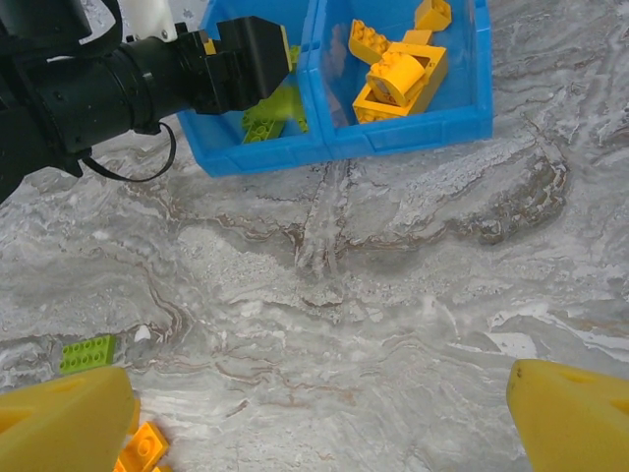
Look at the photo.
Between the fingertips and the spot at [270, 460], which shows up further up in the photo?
The fingertips are further up in the photo.
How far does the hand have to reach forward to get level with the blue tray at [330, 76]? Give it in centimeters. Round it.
34 centimeters along the approach axis.
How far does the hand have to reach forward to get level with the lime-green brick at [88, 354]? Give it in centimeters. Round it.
25 centimeters along the approach axis.
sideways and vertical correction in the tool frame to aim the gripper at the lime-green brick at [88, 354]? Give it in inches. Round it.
To center the lime-green brick at [88, 354] on the tool axis, the gripper moves 10 inches to the left and 9 inches down.
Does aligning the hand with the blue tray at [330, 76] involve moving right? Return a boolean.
true
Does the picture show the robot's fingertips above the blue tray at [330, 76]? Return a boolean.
False.
